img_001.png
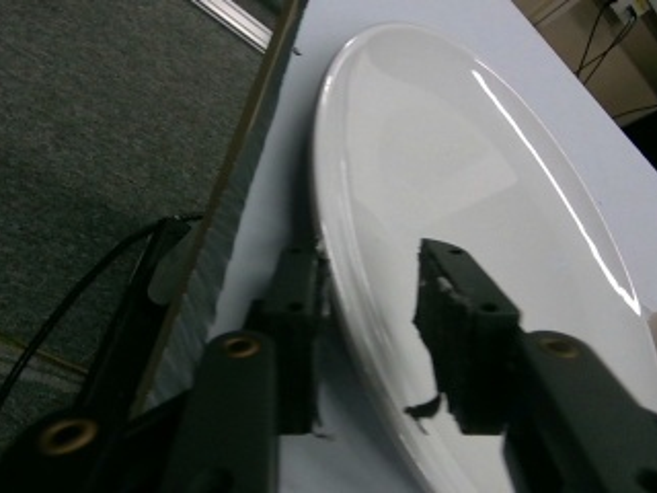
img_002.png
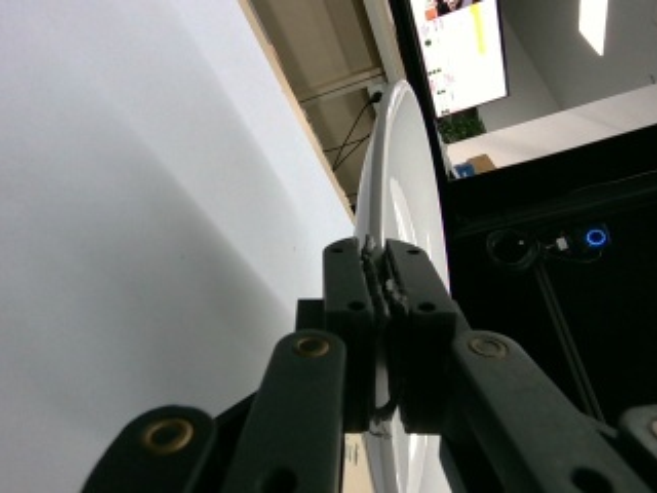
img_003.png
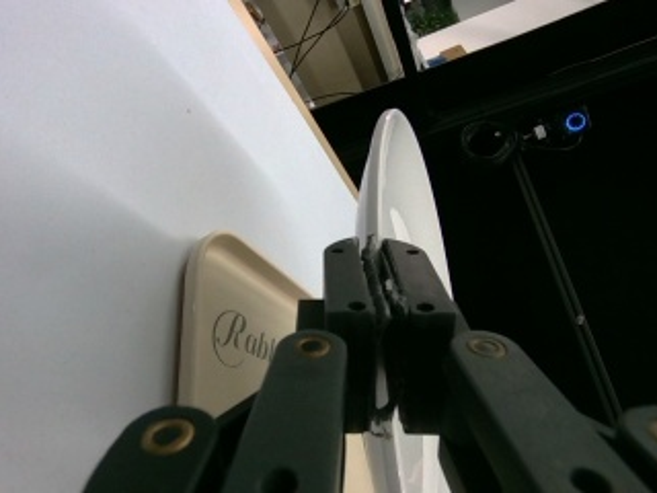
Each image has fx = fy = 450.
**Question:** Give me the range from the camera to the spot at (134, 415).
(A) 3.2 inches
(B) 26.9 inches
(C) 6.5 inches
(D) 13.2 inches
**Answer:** C

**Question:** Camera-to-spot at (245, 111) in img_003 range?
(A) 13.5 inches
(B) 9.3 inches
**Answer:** A

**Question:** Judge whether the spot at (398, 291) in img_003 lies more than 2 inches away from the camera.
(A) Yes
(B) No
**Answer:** A

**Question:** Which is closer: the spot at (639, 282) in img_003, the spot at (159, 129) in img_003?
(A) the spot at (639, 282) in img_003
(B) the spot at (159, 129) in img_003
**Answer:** B

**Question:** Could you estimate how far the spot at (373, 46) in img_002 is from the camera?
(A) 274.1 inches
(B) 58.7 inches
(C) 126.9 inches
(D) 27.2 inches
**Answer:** B

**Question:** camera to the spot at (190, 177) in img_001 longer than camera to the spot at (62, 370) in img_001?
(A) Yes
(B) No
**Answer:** A

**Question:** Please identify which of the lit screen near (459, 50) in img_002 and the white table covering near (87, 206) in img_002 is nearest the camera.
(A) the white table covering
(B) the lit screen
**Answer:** A

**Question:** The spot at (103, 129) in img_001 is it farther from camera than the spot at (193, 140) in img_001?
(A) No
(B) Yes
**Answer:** A

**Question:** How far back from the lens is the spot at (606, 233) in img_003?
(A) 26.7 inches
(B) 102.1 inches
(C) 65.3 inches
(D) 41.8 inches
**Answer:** D

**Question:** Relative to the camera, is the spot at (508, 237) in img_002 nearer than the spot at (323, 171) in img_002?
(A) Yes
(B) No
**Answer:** B

